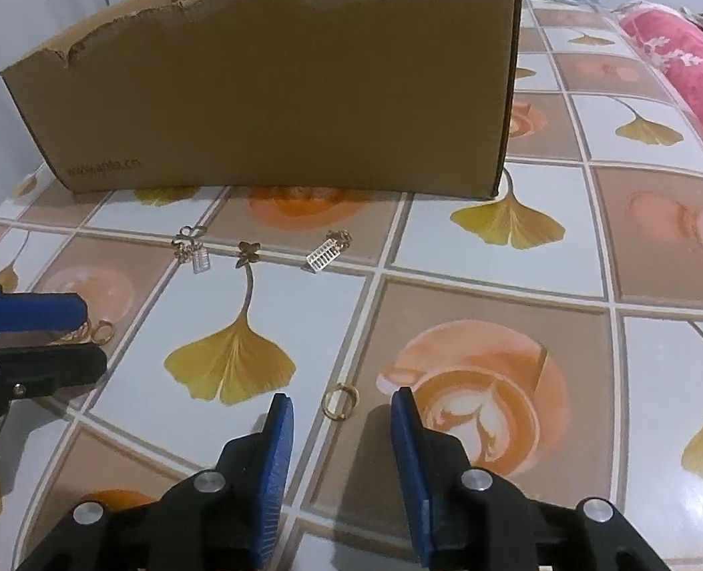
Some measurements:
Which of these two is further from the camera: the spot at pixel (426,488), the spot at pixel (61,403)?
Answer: spot at pixel (61,403)
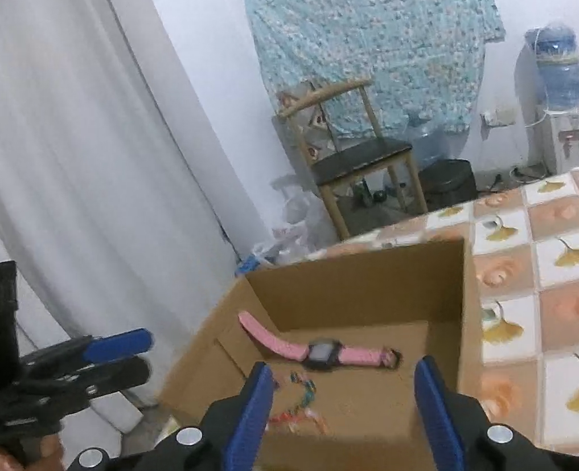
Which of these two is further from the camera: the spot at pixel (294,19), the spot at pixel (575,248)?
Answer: spot at pixel (294,19)
